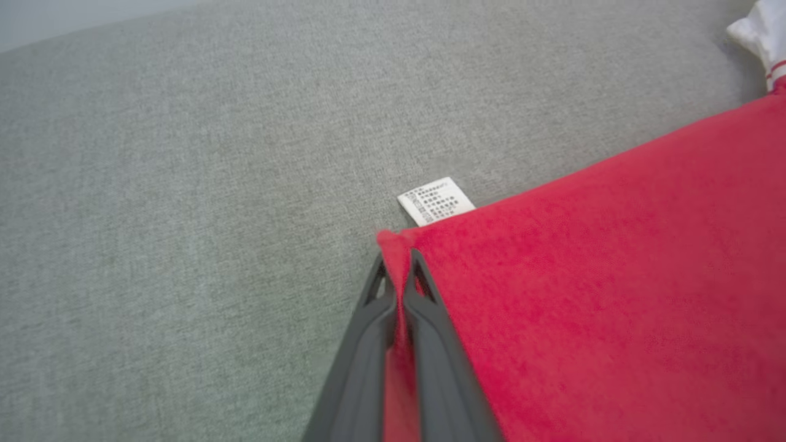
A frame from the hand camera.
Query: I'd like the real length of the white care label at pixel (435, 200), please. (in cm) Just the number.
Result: 2.7
